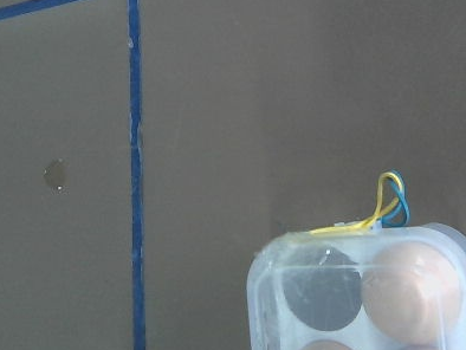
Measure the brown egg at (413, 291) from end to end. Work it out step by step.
Real span ≈ 4.2 cm
Edges: (378, 327), (446, 258)
Span in the image = √((446 − 378)² + (327 − 258)²) = 97 px
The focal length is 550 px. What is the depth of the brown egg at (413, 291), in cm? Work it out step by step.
Distance from the camera = focal length × real span ÷ span in the image = 550 × 4.2 ÷ 97 = 23.8 cm
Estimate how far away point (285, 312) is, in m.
0.270
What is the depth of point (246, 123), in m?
0.331
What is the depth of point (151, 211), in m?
0.358
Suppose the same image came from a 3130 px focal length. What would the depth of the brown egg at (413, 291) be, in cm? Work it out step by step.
Distance from the camera = focal length × real span ÷ span in the image = 3130 × 4.2 ÷ 97 = 135.5 cm
